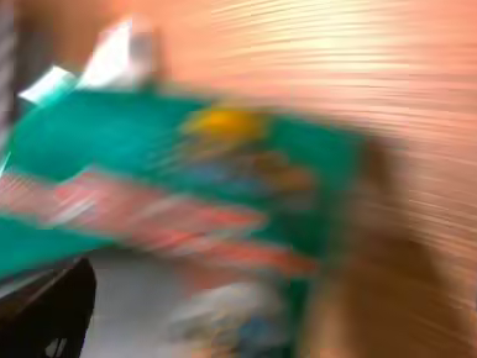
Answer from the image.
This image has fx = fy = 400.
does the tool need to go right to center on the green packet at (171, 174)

nope

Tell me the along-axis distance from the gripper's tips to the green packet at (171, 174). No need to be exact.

5 cm

